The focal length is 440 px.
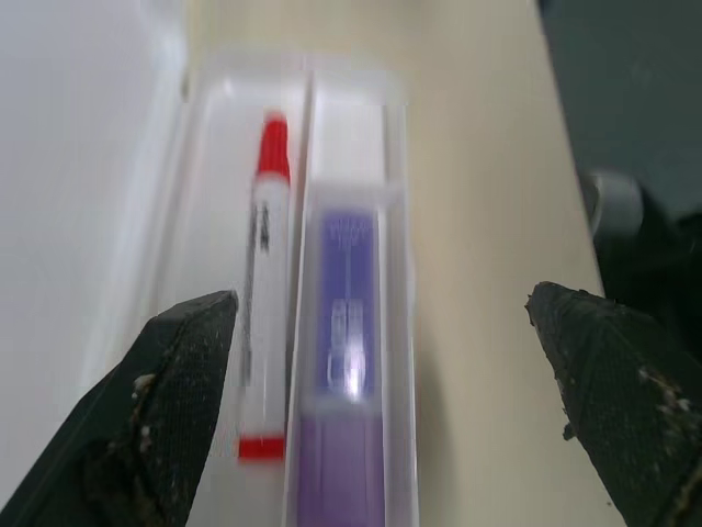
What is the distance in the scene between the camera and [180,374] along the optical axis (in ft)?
0.23

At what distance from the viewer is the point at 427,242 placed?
0.582 feet

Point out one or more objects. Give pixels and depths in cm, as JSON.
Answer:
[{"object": "red marker", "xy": [262, 320], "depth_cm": 15.2}]

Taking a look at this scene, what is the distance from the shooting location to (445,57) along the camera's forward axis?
0.718 ft

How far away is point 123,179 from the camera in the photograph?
151 mm

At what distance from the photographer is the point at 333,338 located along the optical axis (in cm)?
14.1

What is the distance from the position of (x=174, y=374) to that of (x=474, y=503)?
12.0 centimetres

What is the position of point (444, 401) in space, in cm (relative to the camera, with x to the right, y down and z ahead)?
(3.4, 4.9, 15.5)

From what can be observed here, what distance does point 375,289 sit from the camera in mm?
155

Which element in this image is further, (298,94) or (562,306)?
(298,94)

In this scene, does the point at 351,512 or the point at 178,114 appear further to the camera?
the point at 178,114

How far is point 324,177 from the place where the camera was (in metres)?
0.18

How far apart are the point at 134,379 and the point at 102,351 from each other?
83mm

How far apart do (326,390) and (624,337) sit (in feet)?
0.29

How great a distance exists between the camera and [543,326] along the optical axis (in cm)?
9.6

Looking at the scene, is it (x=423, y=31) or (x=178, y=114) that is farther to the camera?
(x=423, y=31)

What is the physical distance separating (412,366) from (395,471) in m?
0.04

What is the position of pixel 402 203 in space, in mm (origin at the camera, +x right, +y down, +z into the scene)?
(21, -25, 180)
